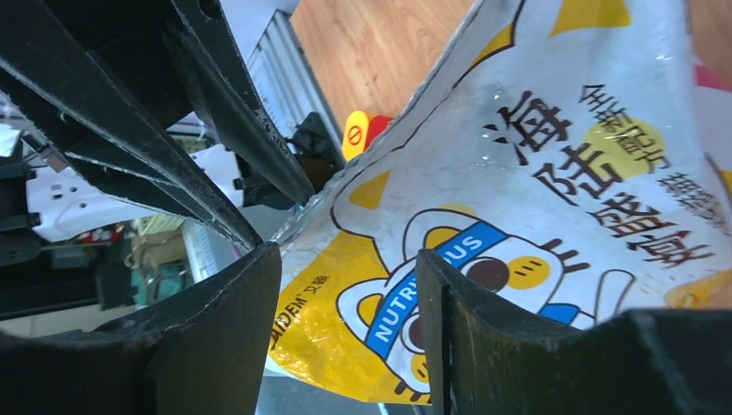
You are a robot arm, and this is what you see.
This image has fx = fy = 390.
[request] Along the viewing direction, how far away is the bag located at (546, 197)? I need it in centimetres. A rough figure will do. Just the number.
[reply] 16
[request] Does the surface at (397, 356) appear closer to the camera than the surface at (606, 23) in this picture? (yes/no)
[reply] no
